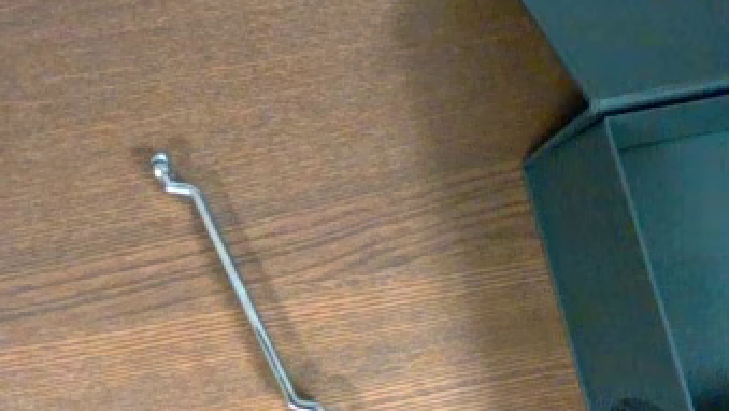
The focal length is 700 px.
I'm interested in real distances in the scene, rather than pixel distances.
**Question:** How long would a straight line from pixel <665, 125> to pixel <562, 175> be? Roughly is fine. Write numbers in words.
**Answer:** Five centimetres.

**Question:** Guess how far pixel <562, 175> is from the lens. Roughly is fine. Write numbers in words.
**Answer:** Thirty-three centimetres.

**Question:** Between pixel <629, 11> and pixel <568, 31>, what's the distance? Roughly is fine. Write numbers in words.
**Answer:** Three centimetres.

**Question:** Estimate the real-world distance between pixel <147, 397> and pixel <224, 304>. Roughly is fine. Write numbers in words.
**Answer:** Six centimetres.

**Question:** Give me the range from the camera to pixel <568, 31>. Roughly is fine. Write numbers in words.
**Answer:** Thirty-one centimetres.

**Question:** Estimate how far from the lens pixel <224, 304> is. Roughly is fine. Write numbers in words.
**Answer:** Thirty-three centimetres.

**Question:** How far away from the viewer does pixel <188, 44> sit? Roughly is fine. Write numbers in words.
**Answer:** Thirty-six centimetres.

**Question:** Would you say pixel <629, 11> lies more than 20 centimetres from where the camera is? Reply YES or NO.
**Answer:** YES.

